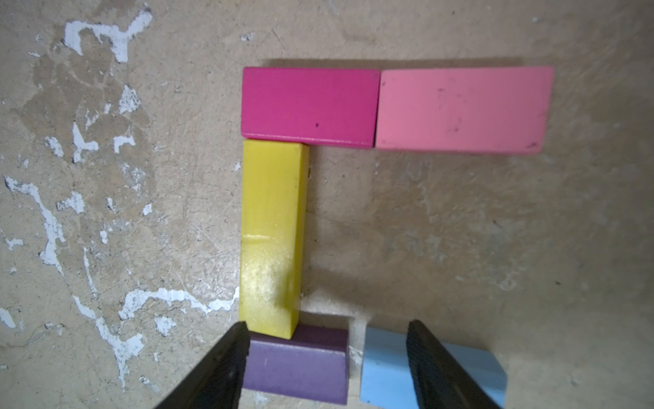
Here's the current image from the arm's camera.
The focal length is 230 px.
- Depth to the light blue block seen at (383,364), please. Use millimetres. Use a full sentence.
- The depth of the light blue block seen at (383,364) is 107 mm.
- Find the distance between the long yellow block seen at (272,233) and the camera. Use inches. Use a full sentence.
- The distance between the lens and the long yellow block seen at (272,233) is 4.3 in.
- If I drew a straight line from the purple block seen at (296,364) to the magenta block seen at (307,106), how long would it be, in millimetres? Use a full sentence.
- The actual distance between the purple block seen at (296,364) and the magenta block seen at (307,106) is close to 114 mm.
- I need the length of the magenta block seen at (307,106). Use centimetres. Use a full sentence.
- Measured along its longest side, the magenta block seen at (307,106) is about 6.0 cm.
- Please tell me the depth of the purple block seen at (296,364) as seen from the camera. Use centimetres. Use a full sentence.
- Measured from the camera, the purple block seen at (296,364) is 11.4 cm away.
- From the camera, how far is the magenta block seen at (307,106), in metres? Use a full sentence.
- The magenta block seen at (307,106) lies at roughly 0.098 m from the camera.
